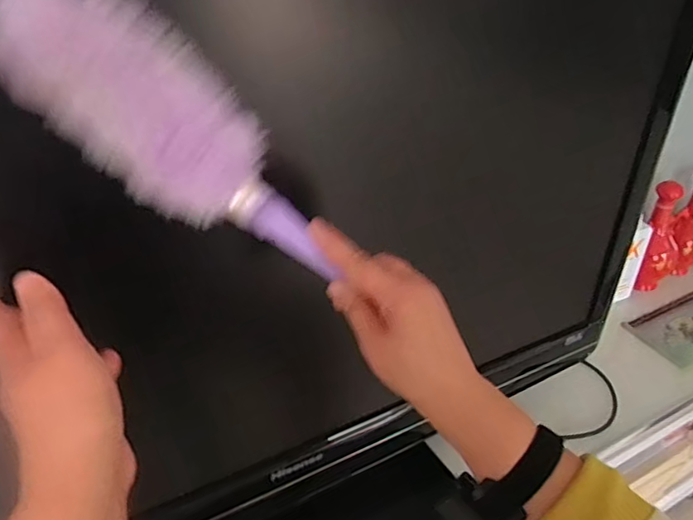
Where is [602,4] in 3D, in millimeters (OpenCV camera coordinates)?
(343, -339, 760)

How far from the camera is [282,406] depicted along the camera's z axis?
0.84 metres

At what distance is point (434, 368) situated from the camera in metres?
0.39

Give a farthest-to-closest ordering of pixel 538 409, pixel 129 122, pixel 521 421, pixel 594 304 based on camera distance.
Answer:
pixel 538 409 → pixel 594 304 → pixel 521 421 → pixel 129 122

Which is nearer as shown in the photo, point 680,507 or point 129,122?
point 129,122

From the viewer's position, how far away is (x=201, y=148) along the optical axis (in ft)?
1.21

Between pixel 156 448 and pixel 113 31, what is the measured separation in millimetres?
664

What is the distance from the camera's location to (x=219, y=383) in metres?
0.85

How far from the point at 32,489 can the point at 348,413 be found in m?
0.58

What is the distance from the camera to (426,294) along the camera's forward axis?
407 millimetres

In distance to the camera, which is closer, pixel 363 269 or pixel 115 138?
pixel 115 138

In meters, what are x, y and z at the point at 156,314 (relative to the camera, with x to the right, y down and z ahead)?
(-0.267, 0.079, 0.833)

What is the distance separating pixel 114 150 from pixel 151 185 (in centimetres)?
2.9

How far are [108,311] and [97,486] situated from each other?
0.58m

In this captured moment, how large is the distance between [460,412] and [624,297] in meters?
0.86

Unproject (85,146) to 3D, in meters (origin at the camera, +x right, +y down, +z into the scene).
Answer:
(-0.153, -0.066, 0.354)

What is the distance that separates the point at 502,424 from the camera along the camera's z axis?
1.248ft

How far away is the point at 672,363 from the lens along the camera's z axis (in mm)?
1031

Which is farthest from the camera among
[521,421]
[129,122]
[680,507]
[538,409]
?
[680,507]

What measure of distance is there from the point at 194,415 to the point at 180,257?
23.2 cm

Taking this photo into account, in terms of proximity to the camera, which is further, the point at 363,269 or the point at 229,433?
the point at 229,433

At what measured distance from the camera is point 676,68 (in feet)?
2.07

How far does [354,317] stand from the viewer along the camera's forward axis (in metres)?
0.41
